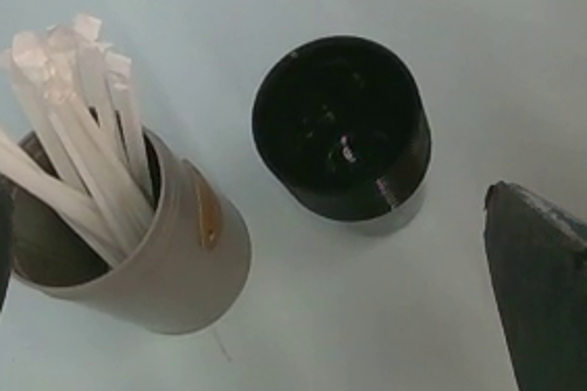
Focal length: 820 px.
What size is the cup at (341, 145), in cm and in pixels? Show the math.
Real size ~ 10.0 cm
Opposite edges: (341, 38), (341, 221)
Apparent size = 221 - 38 = 183 px
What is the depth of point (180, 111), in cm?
61.6
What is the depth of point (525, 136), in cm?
53.3
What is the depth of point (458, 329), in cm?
49.8
